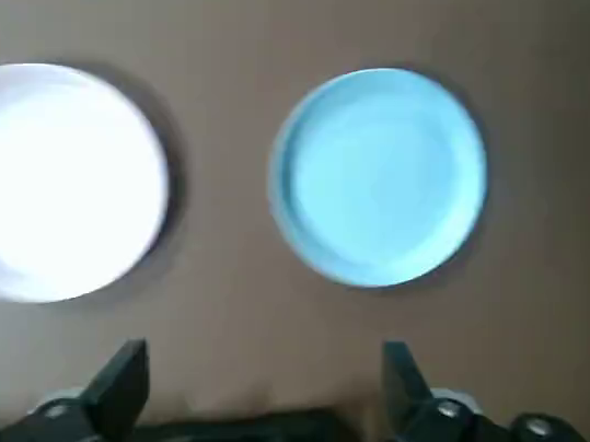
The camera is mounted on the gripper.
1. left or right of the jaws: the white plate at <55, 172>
Left
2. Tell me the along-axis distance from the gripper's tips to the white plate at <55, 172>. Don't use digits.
Twenty centimetres
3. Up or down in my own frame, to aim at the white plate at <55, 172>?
Up
